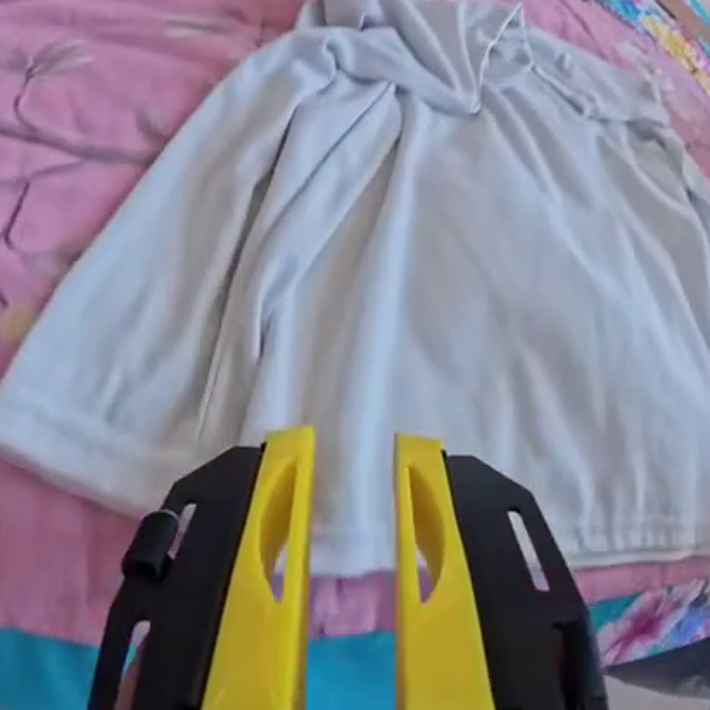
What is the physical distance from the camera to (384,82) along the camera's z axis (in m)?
0.317

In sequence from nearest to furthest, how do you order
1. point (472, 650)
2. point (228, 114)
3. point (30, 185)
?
point (472, 650)
point (30, 185)
point (228, 114)

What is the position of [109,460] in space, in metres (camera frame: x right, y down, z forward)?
(-0.097, 0.039, 0.173)

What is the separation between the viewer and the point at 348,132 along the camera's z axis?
0.936ft

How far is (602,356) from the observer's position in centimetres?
29.7

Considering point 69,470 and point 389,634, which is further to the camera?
point 389,634

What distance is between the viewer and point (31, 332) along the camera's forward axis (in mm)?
173

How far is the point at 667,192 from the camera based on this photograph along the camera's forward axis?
0.451m

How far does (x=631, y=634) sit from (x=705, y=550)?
3.45 inches

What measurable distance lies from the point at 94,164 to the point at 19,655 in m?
0.233

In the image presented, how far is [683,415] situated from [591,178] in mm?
222

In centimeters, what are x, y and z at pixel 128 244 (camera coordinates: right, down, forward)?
(-10.1, -5.2, 20.6)

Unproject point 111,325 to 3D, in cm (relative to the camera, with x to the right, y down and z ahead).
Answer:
(-10.2, -1.5, 19.2)

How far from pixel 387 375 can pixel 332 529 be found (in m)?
0.078

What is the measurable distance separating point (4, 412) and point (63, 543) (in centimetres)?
5.7

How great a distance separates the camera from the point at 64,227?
0.200 metres

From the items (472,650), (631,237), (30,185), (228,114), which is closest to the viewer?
(472,650)

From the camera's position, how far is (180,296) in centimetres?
21.0

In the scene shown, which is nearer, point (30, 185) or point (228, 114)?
point (30, 185)

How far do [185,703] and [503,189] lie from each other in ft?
1.139

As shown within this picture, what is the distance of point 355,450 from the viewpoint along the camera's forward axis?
0.214 metres

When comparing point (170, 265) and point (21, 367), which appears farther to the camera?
point (170, 265)

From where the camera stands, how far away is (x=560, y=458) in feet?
0.845
